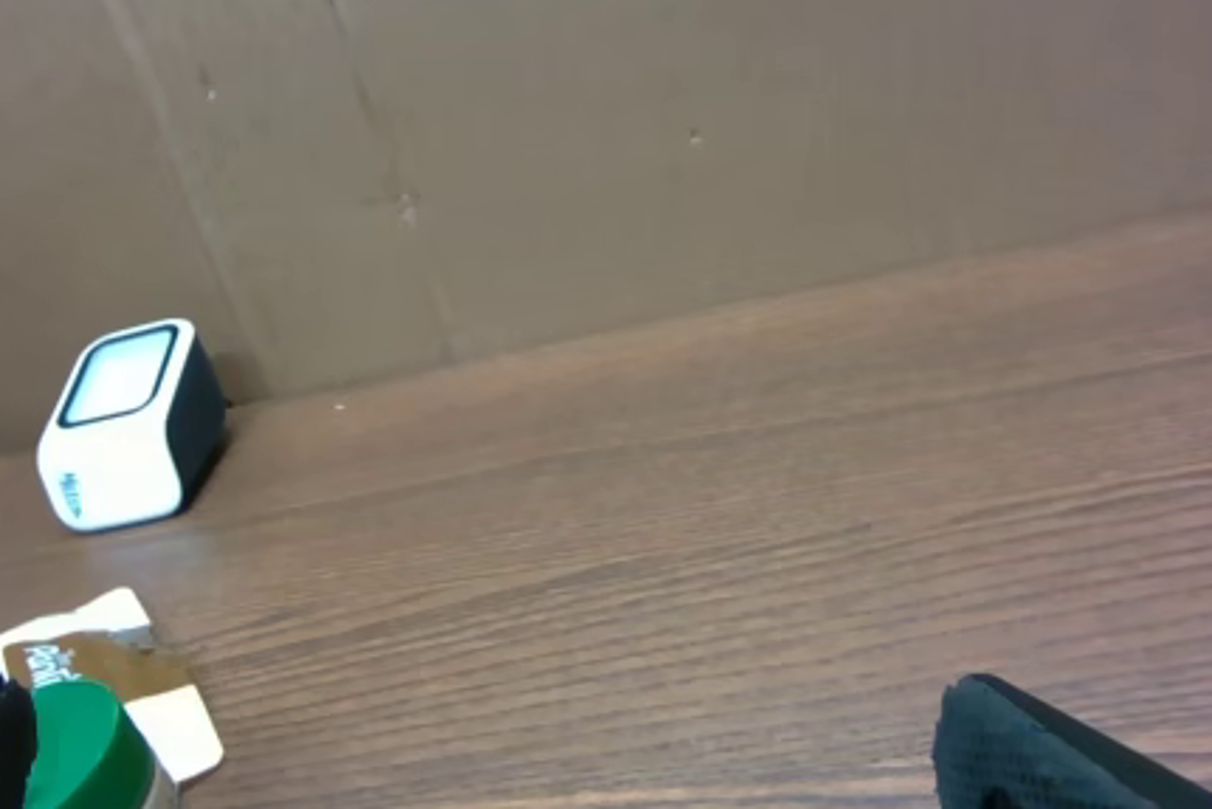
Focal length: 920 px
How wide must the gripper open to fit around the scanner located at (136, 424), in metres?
0.123 m
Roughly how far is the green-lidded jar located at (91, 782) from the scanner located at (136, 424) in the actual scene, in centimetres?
Around 32.8 cm.
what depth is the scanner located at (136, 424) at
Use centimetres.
55.1 cm.
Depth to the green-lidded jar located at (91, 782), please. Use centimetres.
Around 25.4 cm.
